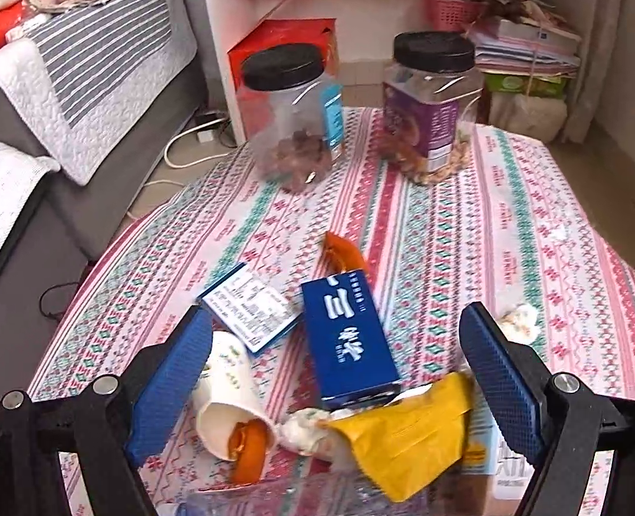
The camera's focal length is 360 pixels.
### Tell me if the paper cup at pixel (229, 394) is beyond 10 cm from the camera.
Yep.

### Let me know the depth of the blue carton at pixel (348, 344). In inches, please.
10.2 in.

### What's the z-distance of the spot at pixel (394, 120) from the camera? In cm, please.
40.0 cm.

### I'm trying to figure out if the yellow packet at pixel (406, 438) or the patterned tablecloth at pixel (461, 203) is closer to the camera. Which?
The yellow packet.

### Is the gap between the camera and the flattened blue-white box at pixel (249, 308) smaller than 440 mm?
Yep.

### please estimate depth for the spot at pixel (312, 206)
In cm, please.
41.6 cm.

